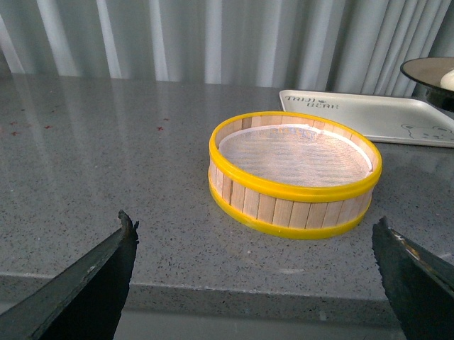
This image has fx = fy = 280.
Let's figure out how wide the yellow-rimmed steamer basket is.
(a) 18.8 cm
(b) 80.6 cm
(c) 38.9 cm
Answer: a
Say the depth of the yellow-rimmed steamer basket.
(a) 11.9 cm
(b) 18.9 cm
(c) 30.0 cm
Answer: c
